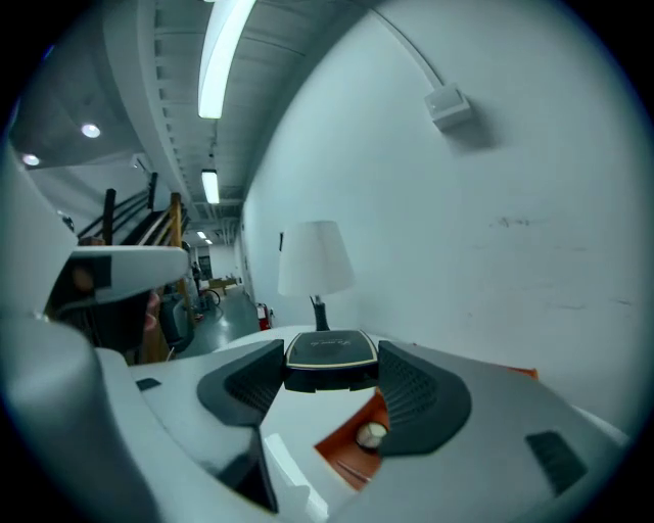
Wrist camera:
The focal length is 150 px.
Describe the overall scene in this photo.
A wide fisheye view shows a robot's gripper over a white surface, with an orange object holding something pale seen between its dark fingers. A lamp with a white shade stands just beyond, next to a big pale wall. On the left, a long corridor-like space with ceiling lights stretches back past dark and wooden pieces of equipment.
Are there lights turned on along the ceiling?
Yes, several ceiling lights are on.
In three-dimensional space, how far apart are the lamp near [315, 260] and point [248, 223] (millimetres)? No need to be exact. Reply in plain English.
Close to 2562 mm.
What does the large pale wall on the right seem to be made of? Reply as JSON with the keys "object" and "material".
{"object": "large pale wall", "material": "painted plaster or drywall"}
